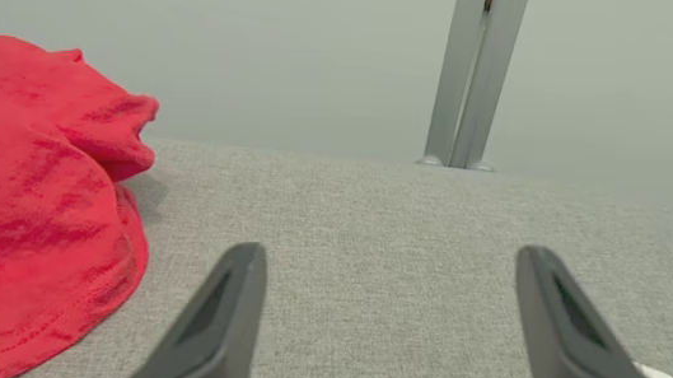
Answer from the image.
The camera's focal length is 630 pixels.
Please report the distance between the lens and the surface at x=143, y=290. (in cm) Leave out the unit. 28.2
Please report the distance between the lens and the surface at x=524, y=110. (in cm) Leave out the unit. 74.7
Please report the distance between the lens and the surface at x=568, y=52. (in cm) Leave out the unit. 71.2
Please report the distance between the lens and the surface at x=68, y=127. (in cm) Leave out the unit. 29.6
Please report the distance between the lens and the surface at x=5, y=315. (in cm) Leave out the unit. 24.7
Please report the distance between the lens and the surface at x=501, y=349. (in cm) Leave out the unit. 27.3
